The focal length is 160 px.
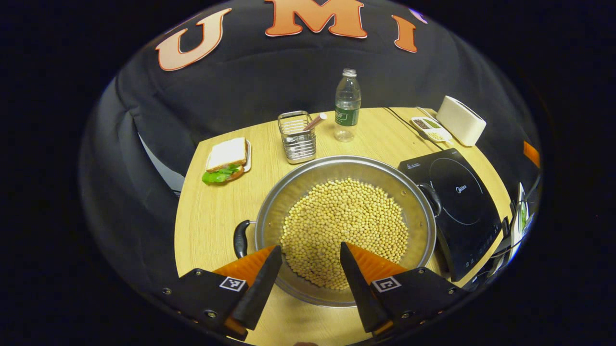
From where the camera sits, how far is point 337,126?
1.332 feet

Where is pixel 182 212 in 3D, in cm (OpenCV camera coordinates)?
(-32.9, 10.8, 29.8)

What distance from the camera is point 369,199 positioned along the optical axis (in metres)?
0.28

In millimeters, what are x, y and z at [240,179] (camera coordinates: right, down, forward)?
(-165, 9, 359)

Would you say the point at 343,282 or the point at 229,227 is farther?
the point at 229,227

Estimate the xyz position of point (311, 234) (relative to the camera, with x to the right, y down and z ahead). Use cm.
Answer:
(0.7, 11.5, 25.0)

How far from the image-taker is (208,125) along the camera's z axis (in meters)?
0.57

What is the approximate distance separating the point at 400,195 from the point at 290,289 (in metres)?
0.26

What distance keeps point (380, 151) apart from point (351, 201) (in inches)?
8.65

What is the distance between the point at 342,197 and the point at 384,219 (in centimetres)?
9.5

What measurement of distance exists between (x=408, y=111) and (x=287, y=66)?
60.8cm

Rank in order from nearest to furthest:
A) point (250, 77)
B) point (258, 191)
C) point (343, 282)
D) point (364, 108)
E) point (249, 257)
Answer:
1. point (249, 257)
2. point (343, 282)
3. point (258, 191)
4. point (250, 77)
5. point (364, 108)

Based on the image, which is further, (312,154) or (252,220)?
(312,154)

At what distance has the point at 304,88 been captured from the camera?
0.51m

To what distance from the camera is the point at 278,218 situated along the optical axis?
253 millimetres

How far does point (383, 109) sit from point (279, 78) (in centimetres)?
47.8

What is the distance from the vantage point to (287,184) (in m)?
0.25

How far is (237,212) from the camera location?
0.979 feet

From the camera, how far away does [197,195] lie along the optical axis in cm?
33.3

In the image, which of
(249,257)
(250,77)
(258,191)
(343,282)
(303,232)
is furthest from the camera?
(250,77)

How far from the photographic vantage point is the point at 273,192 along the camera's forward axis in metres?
0.24

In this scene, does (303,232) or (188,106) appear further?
(188,106)

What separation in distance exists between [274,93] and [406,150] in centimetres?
52.7
